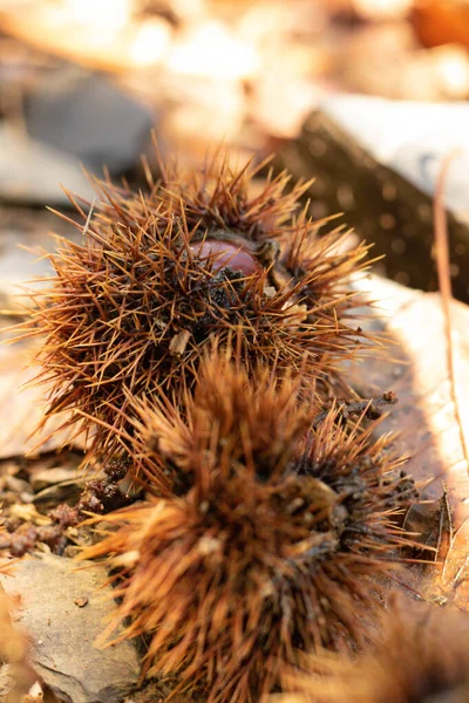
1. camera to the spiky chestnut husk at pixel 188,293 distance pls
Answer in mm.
214 mm.
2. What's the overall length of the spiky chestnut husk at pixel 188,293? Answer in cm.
7.0 cm.
